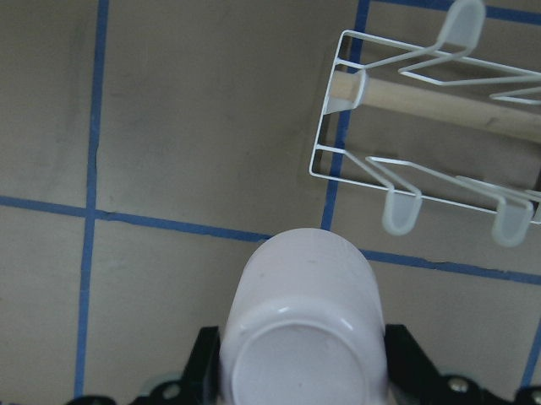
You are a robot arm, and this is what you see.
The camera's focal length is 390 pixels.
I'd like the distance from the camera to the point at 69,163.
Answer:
39.0 centimeters
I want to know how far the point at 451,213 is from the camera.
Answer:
38.4 centimeters
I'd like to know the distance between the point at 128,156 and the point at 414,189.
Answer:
28.0 centimeters
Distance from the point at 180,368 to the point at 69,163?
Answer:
24.6 centimeters
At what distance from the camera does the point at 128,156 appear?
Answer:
38.7 centimeters
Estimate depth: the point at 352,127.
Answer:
37.3 centimeters
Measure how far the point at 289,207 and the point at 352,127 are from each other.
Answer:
9.8 centimeters
